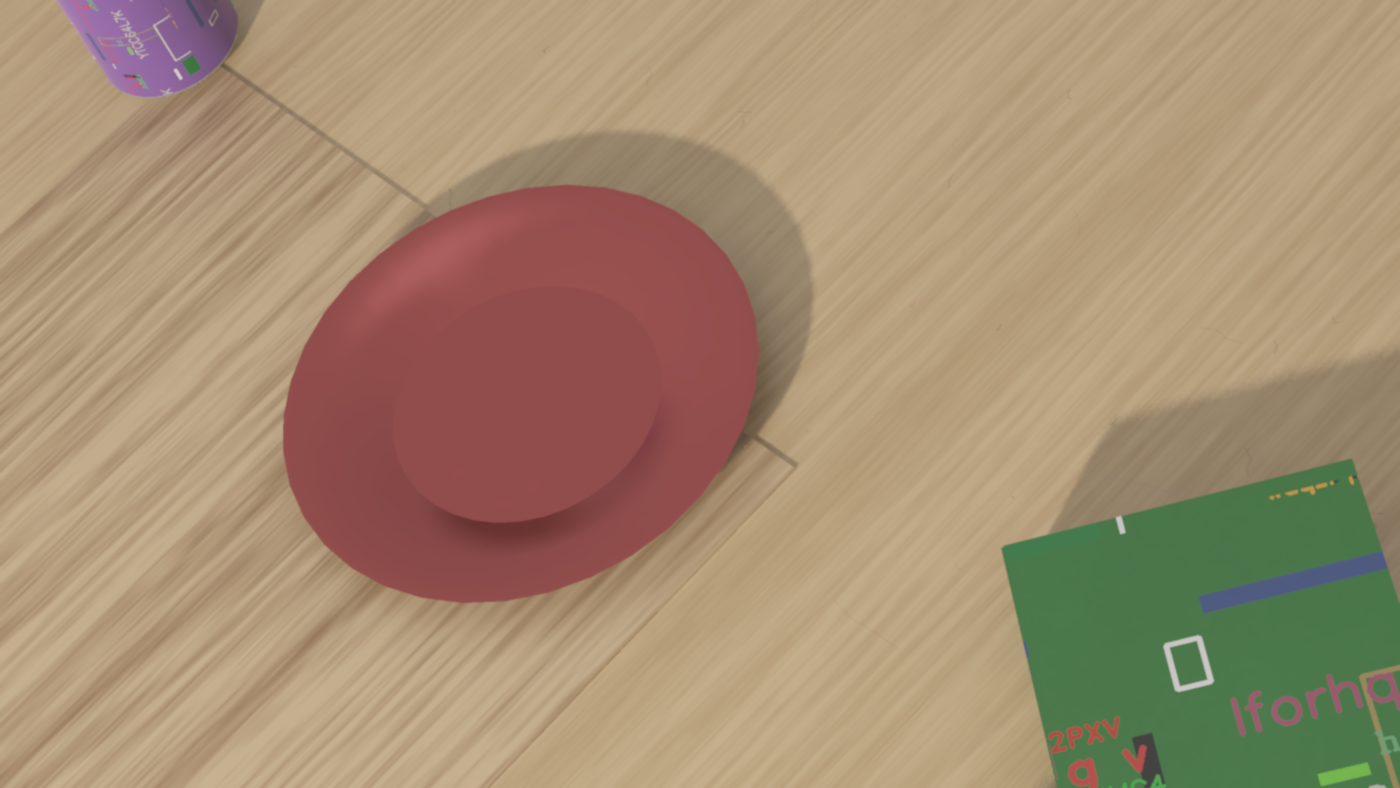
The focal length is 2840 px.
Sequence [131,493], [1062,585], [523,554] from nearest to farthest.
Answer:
[1062,585], [523,554], [131,493]

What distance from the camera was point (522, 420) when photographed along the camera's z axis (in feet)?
3.691

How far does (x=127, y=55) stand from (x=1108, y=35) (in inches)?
16.84

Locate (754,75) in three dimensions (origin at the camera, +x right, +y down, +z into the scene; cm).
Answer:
(2.3, -13.4, 120.1)

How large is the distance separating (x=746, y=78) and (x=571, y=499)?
0.213 meters

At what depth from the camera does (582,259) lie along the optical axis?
45.53 inches

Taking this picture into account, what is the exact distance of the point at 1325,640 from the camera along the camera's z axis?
3.134 feet

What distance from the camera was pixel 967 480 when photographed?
1065 millimetres

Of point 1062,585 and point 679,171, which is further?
point 679,171

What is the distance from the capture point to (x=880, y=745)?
3.325 ft

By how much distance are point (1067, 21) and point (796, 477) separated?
0.236 metres

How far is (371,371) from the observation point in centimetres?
115.1

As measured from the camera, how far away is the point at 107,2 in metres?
1.221

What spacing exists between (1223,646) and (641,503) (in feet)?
0.771

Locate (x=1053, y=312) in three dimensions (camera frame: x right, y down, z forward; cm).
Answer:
(13.6, -3.1, 109.7)

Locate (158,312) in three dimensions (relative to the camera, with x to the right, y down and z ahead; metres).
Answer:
(-0.230, -0.035, 1.210)

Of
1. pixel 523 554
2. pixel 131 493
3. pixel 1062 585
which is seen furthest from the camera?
pixel 131 493

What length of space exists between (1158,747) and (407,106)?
47.2 centimetres

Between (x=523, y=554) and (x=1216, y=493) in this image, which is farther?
(x=523, y=554)

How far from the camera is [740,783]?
101.9 cm

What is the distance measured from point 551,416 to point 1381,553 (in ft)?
1.091

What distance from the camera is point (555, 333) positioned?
1.145 metres
